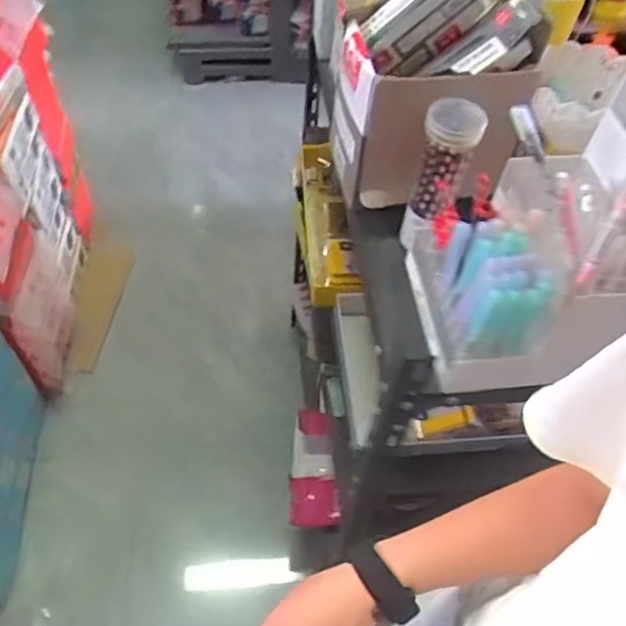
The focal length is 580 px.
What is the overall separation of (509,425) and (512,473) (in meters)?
0.074

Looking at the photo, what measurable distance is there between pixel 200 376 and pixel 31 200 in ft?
2.016

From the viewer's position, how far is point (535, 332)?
524 mm

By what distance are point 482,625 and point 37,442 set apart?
130.2 cm

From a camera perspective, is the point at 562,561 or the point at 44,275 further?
the point at 44,275

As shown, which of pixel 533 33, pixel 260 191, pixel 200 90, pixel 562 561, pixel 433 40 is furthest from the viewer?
pixel 200 90

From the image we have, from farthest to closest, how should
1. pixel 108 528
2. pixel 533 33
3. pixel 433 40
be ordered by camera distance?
pixel 108 528
pixel 433 40
pixel 533 33

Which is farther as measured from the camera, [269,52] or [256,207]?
[269,52]

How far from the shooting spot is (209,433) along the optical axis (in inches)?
65.16

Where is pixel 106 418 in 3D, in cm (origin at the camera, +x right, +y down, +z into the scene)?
(-55.9, 28.6, 158.0)

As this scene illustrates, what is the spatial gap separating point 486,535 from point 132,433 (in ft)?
4.365

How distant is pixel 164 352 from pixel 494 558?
1.296m

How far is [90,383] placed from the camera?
60.29 inches

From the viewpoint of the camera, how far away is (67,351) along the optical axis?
5.310 feet

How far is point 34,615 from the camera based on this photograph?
4.145 feet

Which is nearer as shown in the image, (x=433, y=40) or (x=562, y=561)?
(x=562, y=561)

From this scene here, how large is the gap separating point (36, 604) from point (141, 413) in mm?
507

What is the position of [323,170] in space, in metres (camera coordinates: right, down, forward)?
(0.019, -0.262, 1.075)

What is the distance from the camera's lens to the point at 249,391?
164.6 centimetres

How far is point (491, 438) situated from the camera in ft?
2.583

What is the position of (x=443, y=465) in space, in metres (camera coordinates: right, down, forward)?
(0.180, 0.209, 0.804)

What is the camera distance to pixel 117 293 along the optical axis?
2007mm

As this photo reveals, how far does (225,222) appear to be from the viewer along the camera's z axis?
70.63 inches
